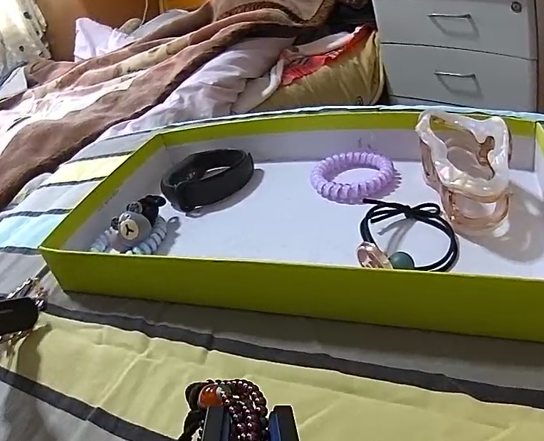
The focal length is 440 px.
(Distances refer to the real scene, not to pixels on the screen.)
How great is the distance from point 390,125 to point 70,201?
0.894ft

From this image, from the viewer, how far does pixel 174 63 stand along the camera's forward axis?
1013 mm

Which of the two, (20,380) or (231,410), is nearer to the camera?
(231,410)

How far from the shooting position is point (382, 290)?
158mm

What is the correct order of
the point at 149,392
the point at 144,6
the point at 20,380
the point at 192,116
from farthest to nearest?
1. the point at 144,6
2. the point at 192,116
3. the point at 20,380
4. the point at 149,392

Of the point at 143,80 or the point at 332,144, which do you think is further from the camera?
the point at 143,80

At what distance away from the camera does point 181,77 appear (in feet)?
2.678

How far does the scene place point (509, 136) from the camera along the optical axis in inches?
7.77

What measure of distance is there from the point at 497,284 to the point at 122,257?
0.533 feet

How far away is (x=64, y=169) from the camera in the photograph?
1.467ft

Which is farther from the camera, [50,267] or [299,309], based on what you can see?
[50,267]

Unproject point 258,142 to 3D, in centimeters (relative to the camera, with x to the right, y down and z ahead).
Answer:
(-0.9, -5.7, 31.4)

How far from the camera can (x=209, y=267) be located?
18.2 cm

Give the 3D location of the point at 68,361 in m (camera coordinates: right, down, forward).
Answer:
(-0.103, 0.068, 0.194)

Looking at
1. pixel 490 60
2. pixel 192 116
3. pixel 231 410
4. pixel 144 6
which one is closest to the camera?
pixel 231 410

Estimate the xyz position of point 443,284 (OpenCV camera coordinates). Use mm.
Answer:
(61, 20, 146)

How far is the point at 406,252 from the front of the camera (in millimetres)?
187

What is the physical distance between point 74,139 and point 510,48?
86.1 centimetres

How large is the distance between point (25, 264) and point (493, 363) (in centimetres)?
30.5

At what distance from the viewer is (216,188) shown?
27.7 centimetres

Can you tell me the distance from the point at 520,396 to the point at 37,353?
23.0cm

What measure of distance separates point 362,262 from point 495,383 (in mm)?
79

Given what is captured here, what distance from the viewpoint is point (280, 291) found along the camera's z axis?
0.584 feet
